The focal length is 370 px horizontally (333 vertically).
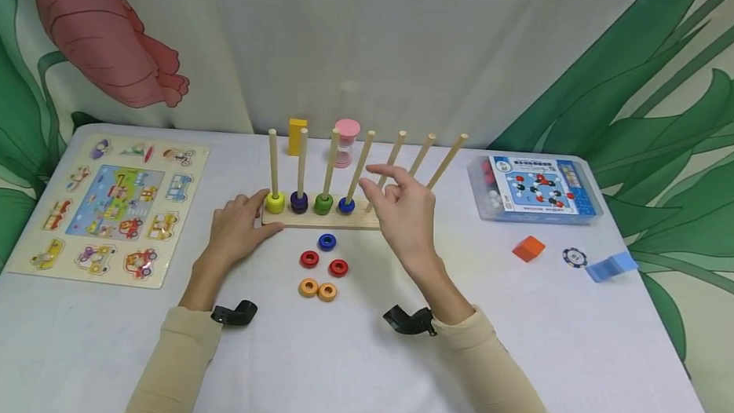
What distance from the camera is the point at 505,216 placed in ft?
2.18

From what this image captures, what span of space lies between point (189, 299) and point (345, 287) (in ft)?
0.74

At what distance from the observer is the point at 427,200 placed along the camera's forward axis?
0.44 metres

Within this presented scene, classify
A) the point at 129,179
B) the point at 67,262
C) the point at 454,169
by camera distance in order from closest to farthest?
1. the point at 67,262
2. the point at 129,179
3. the point at 454,169

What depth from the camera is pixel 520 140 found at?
78.0cm

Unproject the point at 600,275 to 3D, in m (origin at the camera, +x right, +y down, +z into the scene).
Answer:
(0.380, 0.126, 0.659)

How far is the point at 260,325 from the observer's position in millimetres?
501

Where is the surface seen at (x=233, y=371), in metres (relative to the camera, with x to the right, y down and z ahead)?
(-0.176, 0.243, 0.463)

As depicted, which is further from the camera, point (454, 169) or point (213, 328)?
point (454, 169)

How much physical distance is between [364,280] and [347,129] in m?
0.27

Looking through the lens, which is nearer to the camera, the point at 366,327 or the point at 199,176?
the point at 366,327

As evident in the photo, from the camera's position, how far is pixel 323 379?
47.7 centimetres

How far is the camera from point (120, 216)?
0.54 metres

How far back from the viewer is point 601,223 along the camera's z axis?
713 mm

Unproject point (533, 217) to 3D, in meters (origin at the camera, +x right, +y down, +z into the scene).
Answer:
(0.286, 0.021, 0.682)

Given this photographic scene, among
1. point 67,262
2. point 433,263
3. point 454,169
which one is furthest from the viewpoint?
point 454,169

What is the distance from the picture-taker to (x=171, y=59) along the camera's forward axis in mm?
501

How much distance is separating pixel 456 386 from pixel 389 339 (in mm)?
106

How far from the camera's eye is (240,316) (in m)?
0.48

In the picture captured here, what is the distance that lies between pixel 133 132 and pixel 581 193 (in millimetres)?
824

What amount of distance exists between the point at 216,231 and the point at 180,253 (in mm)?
79

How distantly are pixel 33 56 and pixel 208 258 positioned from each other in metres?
0.45

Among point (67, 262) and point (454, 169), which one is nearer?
point (67, 262)
